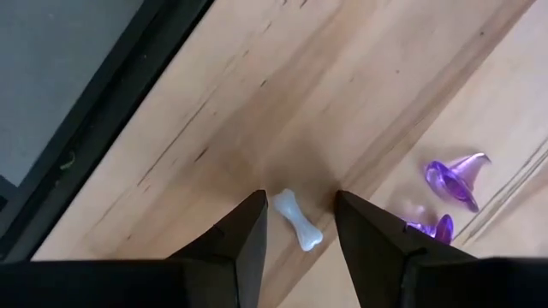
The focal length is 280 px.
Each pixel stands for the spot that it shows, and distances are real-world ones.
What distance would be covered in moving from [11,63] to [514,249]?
212 mm

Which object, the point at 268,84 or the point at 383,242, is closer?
the point at 383,242

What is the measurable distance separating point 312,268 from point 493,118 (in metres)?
0.090

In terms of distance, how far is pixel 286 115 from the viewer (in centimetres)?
10.6

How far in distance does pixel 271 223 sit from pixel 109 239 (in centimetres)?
6.8

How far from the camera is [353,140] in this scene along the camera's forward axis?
0.106 meters

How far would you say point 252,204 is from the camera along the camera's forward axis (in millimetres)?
89

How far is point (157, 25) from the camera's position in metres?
0.105

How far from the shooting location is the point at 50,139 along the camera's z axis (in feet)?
0.362

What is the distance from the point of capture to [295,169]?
0.355ft

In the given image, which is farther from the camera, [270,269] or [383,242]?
[270,269]

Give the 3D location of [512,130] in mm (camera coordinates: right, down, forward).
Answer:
(88, -9, 104)

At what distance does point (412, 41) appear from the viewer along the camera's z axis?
10.2cm

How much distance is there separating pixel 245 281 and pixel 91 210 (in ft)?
0.275

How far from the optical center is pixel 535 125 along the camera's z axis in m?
0.103

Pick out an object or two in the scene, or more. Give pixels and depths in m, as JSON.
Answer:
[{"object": "small bone", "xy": [298, 220], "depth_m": 0.109}, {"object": "purple trinkets", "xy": [453, 181], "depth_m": 0.105}]

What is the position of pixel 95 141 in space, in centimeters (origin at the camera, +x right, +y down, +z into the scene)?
(-7.3, -0.5, 11.0)

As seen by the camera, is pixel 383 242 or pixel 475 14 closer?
pixel 383 242
